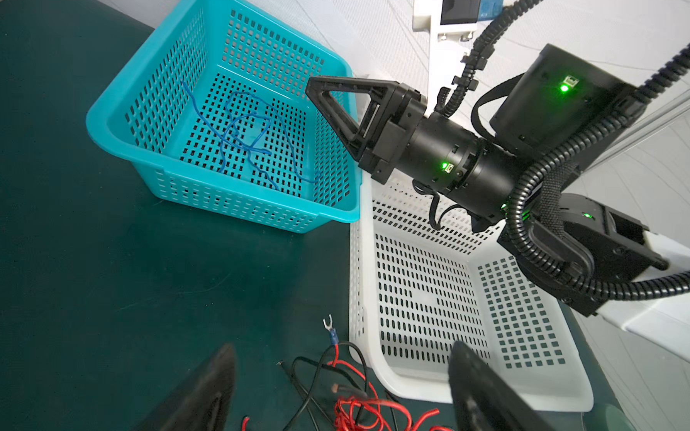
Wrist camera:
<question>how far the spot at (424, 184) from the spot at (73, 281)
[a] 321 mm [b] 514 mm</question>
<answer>a</answer>
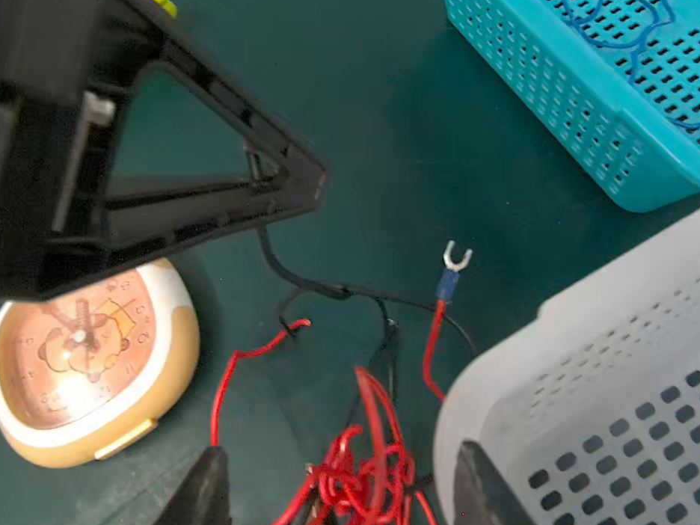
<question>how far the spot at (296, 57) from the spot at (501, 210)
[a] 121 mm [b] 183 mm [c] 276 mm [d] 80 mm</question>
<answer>b</answer>
